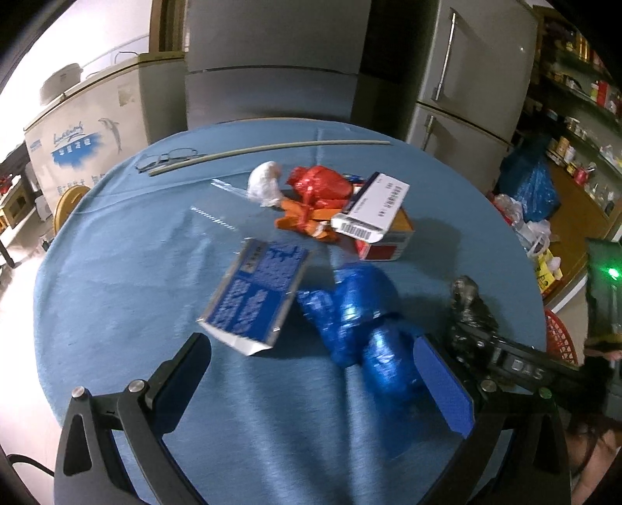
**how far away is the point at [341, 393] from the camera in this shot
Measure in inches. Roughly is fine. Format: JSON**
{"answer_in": 7}

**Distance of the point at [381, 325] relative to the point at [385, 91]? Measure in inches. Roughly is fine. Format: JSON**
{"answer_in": 54}

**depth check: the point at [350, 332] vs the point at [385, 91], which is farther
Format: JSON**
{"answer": "point at [385, 91]"}

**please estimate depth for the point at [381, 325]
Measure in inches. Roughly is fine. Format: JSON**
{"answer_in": 6}

